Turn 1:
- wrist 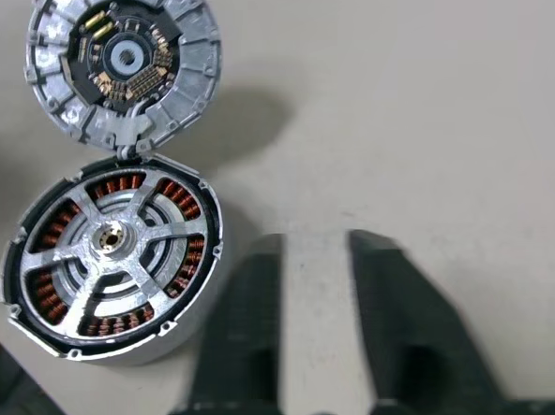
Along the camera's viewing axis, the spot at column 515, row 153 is 19.2 cm out.
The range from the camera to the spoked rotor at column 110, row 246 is 15.0 cm.
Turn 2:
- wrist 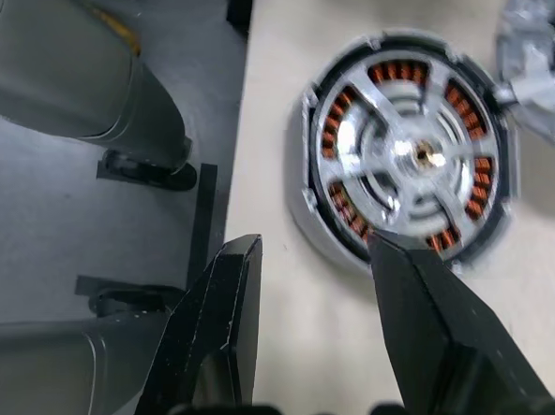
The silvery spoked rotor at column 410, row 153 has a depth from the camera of 14.4 cm.
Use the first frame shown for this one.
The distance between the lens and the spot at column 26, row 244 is 15.2 cm.
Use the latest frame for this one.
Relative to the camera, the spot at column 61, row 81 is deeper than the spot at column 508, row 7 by 10.3 cm.
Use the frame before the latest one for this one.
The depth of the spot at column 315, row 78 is 23.2 cm.
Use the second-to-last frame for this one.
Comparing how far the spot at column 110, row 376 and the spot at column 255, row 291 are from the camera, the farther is the spot at column 110, row 376.
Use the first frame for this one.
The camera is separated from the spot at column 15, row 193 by 20.8 cm.
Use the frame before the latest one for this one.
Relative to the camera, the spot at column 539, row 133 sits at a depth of 19.7 cm.
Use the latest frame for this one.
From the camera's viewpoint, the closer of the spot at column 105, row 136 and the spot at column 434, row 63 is the spot at column 434, row 63.
